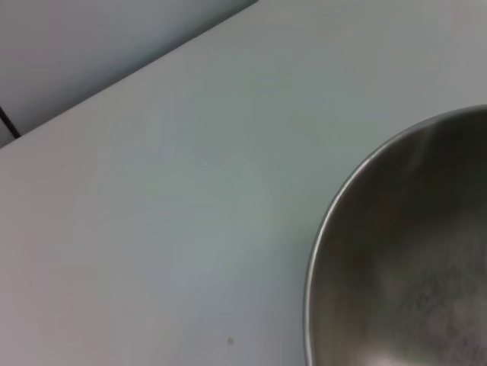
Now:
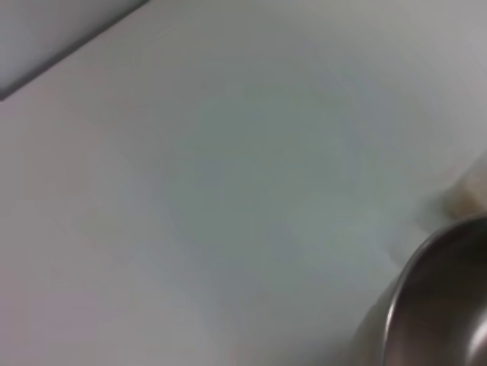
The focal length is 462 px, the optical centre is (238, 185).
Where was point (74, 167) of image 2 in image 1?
[283, 73]
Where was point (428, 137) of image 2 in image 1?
out of view
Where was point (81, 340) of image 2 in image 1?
[279, 205]
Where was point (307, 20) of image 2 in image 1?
out of view
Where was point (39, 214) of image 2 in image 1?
[253, 106]
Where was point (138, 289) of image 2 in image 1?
[331, 175]
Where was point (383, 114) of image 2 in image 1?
out of view
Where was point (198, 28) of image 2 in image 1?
out of view
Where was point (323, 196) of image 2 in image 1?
out of view
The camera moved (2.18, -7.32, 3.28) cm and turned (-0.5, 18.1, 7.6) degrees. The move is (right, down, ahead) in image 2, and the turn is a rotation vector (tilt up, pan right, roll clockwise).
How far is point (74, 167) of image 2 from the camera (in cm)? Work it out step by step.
In image 1: (283, 73)
Lens distortion: small
Without the rotation = (283, 73) rotated by (0.5, -18.1, -7.6) degrees = (119, 71)
Parallax in y = 71 - 167 = -96 px
Pixels from centre = 71 - 185 = -114 px
Depth = (focal length * move down - pixels from centre * move ahead) / parallax = (462 * (-7.32) - (-114) * 3.28) / (-96) = (-3381.84 - (-373.92)) / (-96) = -3007.92 / (-96) = 31.3 cm
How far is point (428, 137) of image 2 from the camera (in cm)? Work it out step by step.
In image 1: out of view, so can't triangulate
Estimated depth ≈ 37.0 cm
